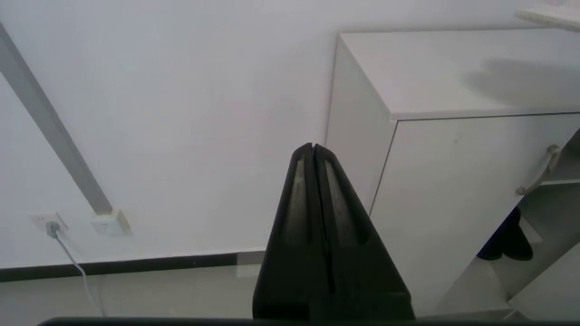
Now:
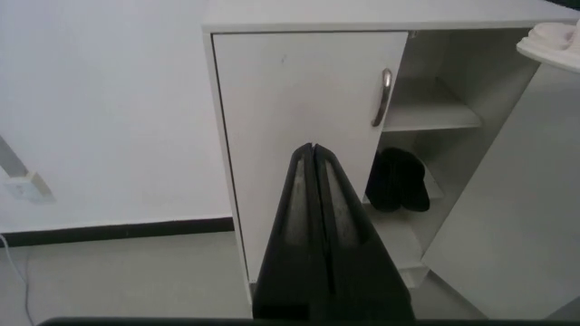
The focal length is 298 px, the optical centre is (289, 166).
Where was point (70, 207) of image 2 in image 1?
[145, 241]
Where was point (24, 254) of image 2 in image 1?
[96, 283]
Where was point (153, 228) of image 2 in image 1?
[221, 259]
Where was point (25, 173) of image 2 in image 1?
[110, 211]
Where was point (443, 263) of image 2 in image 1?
[539, 309]
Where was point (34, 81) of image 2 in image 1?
[136, 129]
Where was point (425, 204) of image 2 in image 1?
[528, 253]
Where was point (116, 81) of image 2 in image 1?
[214, 126]
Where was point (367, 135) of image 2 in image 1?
[507, 201]
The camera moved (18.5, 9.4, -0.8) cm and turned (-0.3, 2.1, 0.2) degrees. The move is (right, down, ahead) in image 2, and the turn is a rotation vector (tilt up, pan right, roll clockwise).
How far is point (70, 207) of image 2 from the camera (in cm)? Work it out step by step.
In image 1: (145, 241)
Lens distortion: small
Without the rotation = (145, 241) rotated by (0.3, -2.1, -0.2) degrees = (132, 241)
Parallax in x = 132 - 70 = 62 px
Pixels from centre = 132 - 289 = -157 px
Depth = (focal length × move right - pixels from centre × move ahead) / parallax = (298 × 18.5 - (-157) × (-0.8)) / 62 = (5513 - 125.6) / 62 = 5387.4 / 62 = 86.9 cm
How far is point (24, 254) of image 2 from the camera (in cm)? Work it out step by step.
In image 1: (96, 283)
Lens distortion: small
Without the rotation = (96, 283) rotated by (0.3, -2.1, -0.2) degrees = (81, 285)
Parallax in x = 81 - 24 = 57 px
Pixels from centre = 81 - 289 = -208 px
Depth = (focal length × move right - pixels from centre × move ahead) / parallax = (298 × 18.5 - (-208) × (-0.8)) / 57 = (5513 - 166.4) / 57 = 5346.6 / 57 = 93.8 cm
